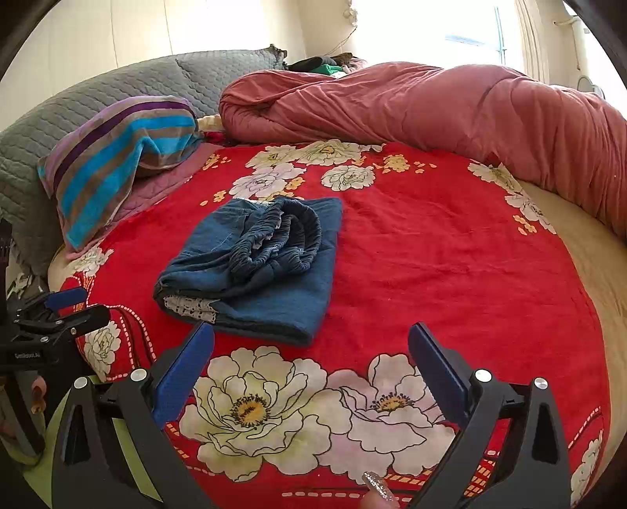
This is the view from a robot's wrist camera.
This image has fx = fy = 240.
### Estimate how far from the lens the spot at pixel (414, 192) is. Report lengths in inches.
14.8

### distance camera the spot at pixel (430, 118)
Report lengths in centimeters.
45.3

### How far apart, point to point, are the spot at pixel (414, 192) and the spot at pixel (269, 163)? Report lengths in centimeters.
36.3

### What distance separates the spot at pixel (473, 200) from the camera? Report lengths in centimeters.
32.8

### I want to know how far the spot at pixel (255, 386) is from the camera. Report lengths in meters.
0.165

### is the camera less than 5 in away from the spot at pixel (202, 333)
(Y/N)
Y

